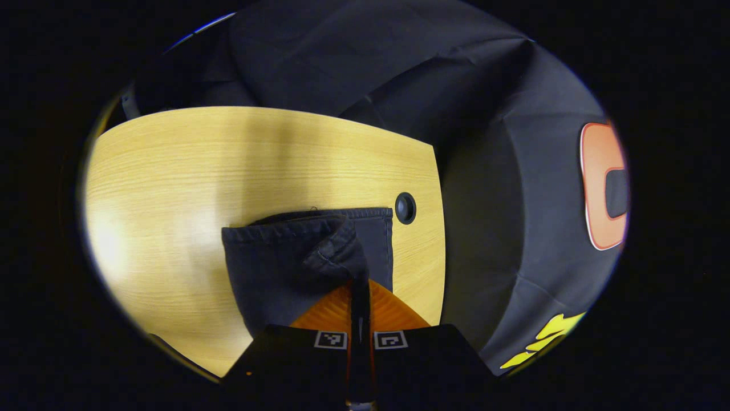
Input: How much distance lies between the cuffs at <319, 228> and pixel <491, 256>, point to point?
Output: Roughly 0.338 m.
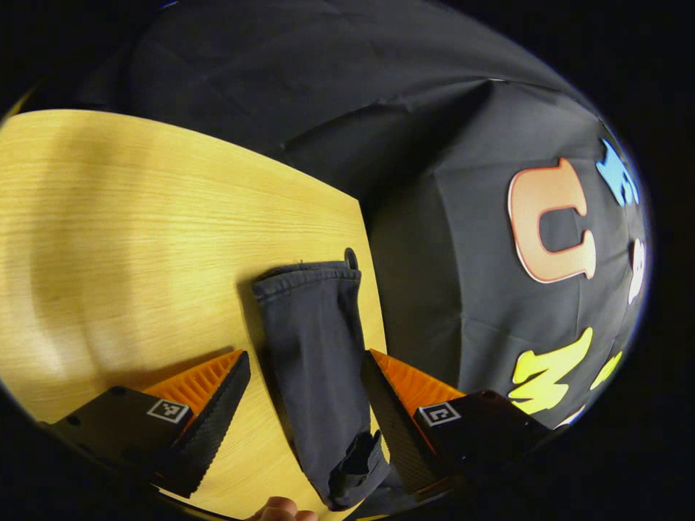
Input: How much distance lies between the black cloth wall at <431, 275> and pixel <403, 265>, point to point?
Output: Roughly 0.068 m.
